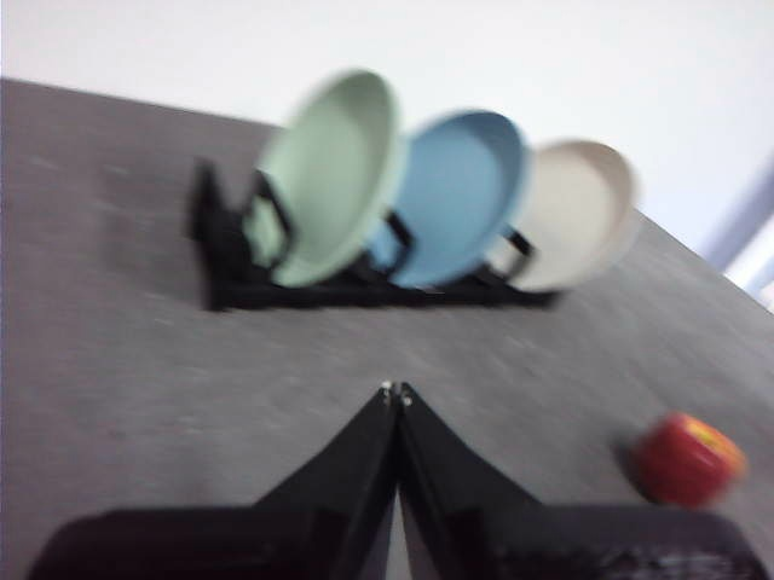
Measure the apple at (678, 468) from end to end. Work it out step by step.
Physical size ≈ 7.5 cm
Endpoints: (650, 494), (719, 431)
Size in pixels = sqrt((719 - 650)^2 + (494 - 431)^2) = 93 px
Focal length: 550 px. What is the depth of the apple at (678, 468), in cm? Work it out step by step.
Distance from the camera = focal length * physical size / size in pixels = 550 * 7.5 / 93 = 44.4 cm
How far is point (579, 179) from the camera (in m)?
0.652
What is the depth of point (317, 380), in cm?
42.9
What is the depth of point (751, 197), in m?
1.529
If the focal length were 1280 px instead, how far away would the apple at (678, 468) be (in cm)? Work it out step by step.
Distance from the camera = focal length * physical size / size in pixels = 1280 * 7.5 / 93 = 103.2 cm
